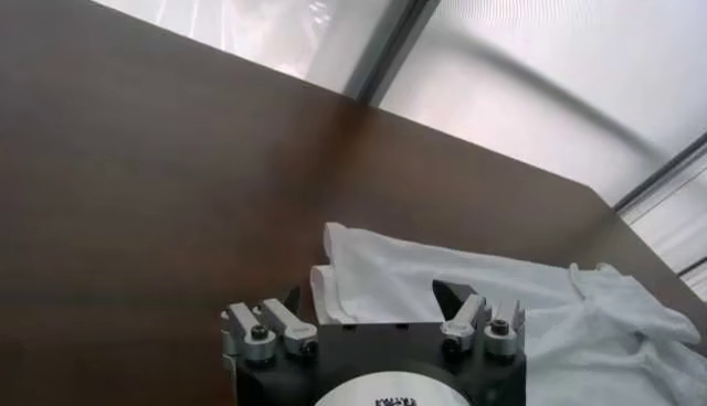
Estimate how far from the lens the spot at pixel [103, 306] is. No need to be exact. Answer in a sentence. The spot at pixel [103, 306] sits about 24 centimeters away.
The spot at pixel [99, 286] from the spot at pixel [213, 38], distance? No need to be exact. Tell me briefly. Roughly 44 centimeters in a straight line.
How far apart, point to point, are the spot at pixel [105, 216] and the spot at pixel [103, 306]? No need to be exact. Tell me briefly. approx 7 centimeters
